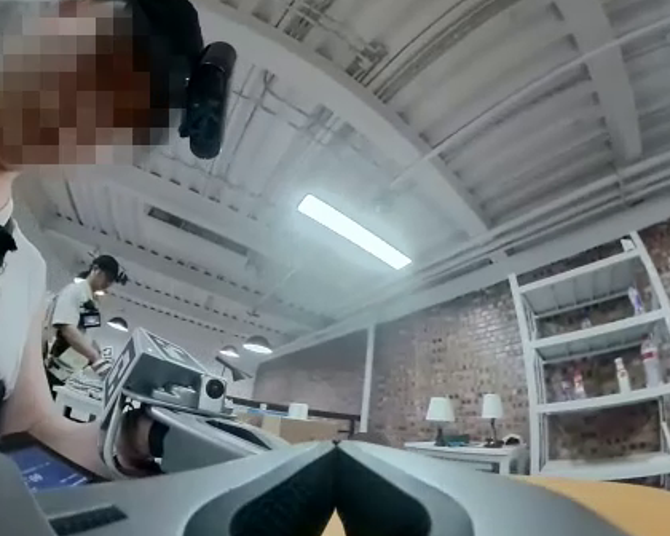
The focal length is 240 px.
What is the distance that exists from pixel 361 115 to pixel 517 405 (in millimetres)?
2475

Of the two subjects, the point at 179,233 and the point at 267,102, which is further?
the point at 179,233

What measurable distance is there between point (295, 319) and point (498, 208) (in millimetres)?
3616

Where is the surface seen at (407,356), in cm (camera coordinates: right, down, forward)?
(88.1, 104.5, 266.6)

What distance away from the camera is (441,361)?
7.492 feet

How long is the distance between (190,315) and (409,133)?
4.867 meters

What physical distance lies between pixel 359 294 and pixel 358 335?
77.6cm

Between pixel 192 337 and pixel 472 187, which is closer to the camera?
pixel 472 187

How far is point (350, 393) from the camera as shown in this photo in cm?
313.6

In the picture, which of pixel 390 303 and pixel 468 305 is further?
pixel 390 303

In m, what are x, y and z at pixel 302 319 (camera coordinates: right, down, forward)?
(-0.627, 0.972, 4.442)

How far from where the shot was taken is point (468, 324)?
2.231 m

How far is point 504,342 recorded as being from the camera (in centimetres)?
183.9

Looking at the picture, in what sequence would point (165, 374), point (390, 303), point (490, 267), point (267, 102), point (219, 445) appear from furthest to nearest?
1. point (390, 303)
2. point (490, 267)
3. point (267, 102)
4. point (165, 374)
5. point (219, 445)

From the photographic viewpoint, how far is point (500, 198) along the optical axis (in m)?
2.052

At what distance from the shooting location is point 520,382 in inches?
61.16

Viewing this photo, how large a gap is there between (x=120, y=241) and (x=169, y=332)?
206.9cm

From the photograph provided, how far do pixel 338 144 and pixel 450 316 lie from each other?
6.711 feet

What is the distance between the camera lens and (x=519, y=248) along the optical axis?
2148 mm

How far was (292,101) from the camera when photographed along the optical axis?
168.3 cm

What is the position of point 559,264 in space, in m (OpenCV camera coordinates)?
(2.069, -0.134, 1.763)

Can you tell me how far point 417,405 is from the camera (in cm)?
223.3

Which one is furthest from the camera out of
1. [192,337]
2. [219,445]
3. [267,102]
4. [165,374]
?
[192,337]
